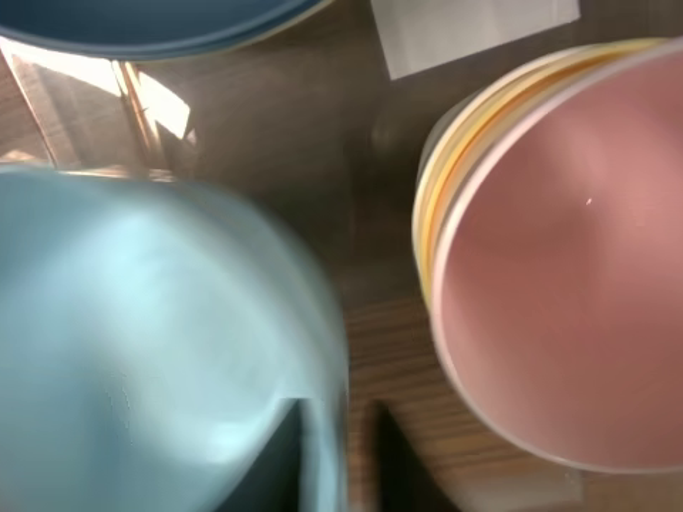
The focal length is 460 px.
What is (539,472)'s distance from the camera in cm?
24.7

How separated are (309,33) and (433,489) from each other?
6.64 inches

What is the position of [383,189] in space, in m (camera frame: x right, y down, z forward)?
(0.018, -0.028, 0.199)

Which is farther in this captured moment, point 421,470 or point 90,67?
point 90,67

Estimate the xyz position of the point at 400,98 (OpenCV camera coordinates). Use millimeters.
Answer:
(24, -63, 185)

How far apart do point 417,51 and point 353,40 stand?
0.025 metres

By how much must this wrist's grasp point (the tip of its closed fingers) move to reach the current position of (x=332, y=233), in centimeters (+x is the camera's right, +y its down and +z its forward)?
(-0.4, -4.4, 11.2)

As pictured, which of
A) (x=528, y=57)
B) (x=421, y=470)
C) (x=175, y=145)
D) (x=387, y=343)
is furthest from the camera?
(x=387, y=343)

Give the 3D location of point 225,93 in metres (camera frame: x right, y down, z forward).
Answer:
(-0.047, -0.066, 0.188)

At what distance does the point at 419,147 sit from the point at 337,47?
51 millimetres

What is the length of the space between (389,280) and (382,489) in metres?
0.152

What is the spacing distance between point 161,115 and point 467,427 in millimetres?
210

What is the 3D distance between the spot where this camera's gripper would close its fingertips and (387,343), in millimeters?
132

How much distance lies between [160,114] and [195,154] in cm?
2.1

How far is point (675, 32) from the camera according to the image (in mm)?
171

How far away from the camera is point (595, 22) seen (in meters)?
0.172

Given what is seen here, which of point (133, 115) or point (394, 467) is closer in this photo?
point (394, 467)

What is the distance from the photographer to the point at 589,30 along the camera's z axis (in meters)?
0.173

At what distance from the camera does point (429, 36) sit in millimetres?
176

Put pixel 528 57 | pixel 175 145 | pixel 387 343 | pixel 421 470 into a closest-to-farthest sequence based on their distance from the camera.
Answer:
1. pixel 421 470
2. pixel 528 57
3. pixel 175 145
4. pixel 387 343

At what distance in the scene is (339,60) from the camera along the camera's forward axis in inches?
7.14

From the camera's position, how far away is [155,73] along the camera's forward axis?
0.187 m

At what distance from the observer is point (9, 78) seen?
0.629ft

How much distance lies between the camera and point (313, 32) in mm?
178

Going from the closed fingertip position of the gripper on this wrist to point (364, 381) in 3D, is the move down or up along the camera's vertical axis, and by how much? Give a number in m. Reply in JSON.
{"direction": "down", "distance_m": 0.030}

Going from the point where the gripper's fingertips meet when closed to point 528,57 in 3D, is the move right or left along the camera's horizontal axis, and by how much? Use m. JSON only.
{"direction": "right", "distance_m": 0.072}

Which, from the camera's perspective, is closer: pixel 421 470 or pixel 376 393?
pixel 421 470
